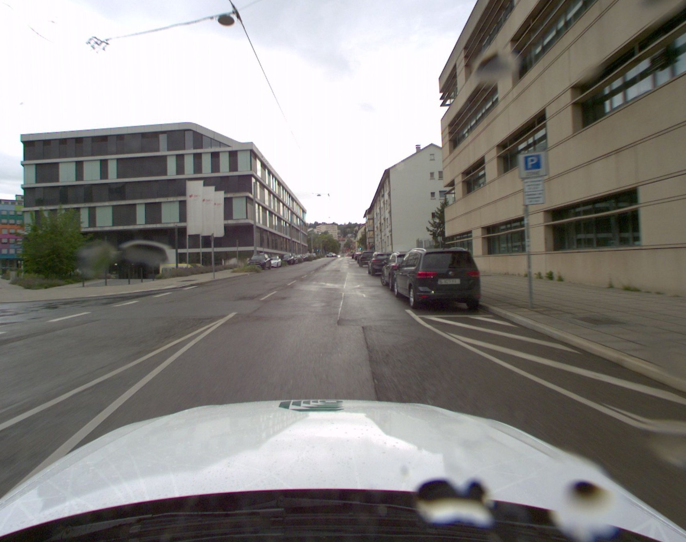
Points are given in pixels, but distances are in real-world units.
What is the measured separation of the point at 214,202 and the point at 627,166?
30.2 m

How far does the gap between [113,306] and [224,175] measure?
1787 inches

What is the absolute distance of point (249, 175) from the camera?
180 ft

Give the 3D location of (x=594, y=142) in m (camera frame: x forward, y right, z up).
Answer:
(13.85, 8.35, 4.29)

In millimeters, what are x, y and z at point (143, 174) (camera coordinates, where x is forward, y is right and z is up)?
(54849, -30051, 14256)

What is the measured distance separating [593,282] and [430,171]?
42386 millimetres

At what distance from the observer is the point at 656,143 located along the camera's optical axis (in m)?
11.3

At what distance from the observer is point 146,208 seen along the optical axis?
2092 inches

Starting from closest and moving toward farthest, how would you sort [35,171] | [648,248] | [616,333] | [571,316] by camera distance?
[616,333]
[571,316]
[648,248]
[35,171]

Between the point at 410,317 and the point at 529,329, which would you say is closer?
the point at 529,329

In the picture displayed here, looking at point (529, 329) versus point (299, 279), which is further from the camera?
point (299, 279)

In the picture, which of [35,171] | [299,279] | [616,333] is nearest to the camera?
[616,333]

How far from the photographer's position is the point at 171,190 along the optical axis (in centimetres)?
5487

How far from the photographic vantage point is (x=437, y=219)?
2147 inches

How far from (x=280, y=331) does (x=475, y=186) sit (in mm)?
24524

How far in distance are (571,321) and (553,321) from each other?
1.09ft

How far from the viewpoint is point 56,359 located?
580 centimetres

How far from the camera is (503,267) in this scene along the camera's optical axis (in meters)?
22.3

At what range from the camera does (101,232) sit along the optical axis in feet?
180

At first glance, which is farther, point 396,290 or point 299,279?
point 299,279

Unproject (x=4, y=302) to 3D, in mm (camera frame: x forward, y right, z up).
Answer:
(16066, -15189, -1406)

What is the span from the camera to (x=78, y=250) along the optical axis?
28712 millimetres

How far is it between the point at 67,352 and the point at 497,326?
798 centimetres
